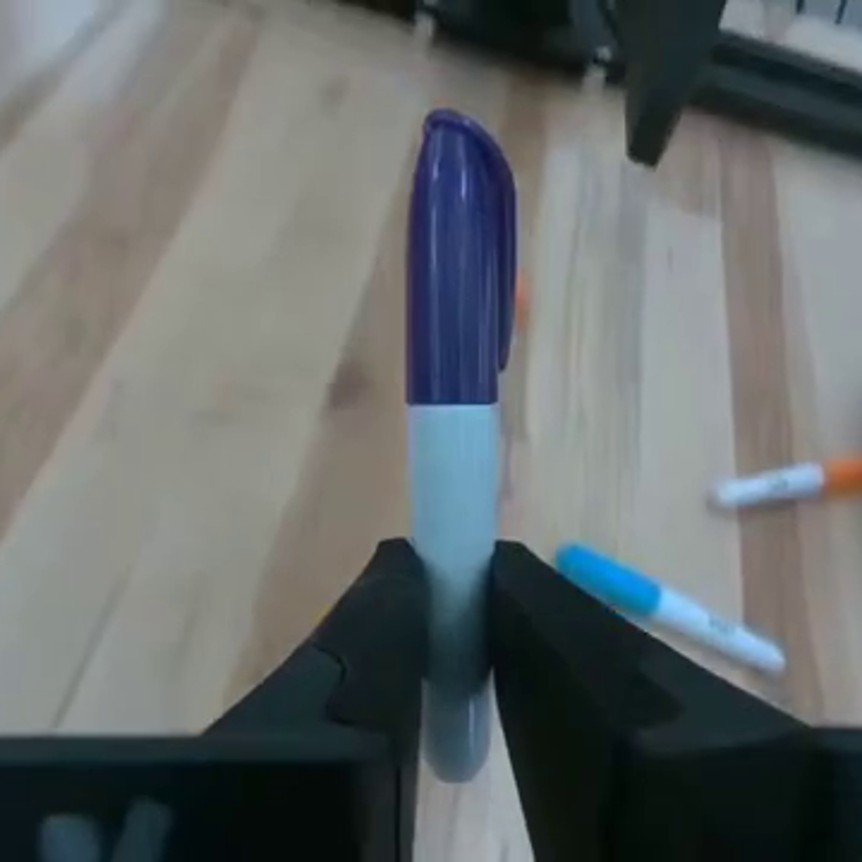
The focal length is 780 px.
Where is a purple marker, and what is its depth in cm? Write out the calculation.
Position in the image: (463, 183)
Edges: (460, 116), (460, 779)
Apparent span = 779 − 116 = 663 px
Real span ≈ 8.5 cm
Distance = focal length × real span ÷ apparent span = 780 × 8.5 ÷ 663 = 10.0 cm
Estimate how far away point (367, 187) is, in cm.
38.6
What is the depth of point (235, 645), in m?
0.25
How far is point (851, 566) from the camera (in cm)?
31.2
